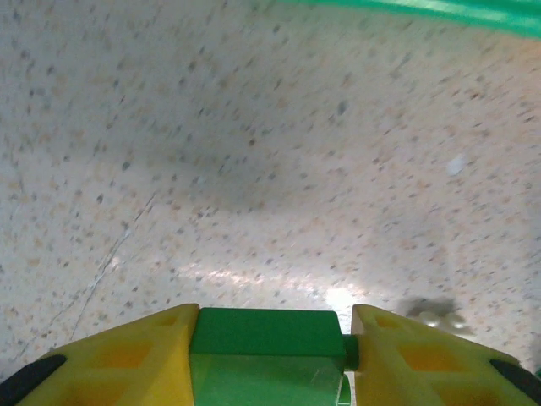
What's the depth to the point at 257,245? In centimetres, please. 15.6cm.
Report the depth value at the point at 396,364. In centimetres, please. 6.0cm.
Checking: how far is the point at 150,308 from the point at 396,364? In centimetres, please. 13.0cm.
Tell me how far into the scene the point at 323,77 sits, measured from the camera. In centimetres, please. 13.7cm.
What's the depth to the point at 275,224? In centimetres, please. 15.4cm.
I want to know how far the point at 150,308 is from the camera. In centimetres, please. 15.9cm.
